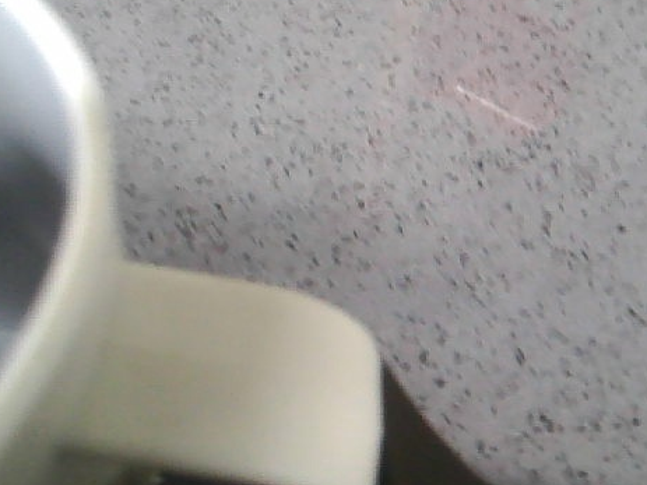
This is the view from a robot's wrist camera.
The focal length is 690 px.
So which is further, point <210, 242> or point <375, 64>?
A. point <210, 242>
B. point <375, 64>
B
